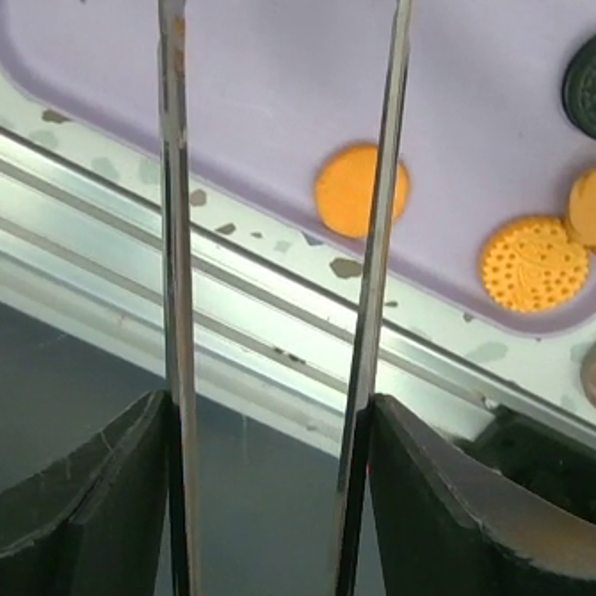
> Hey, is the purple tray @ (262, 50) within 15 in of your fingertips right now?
yes
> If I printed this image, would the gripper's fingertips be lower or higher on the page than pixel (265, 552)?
higher
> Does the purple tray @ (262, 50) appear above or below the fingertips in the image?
above
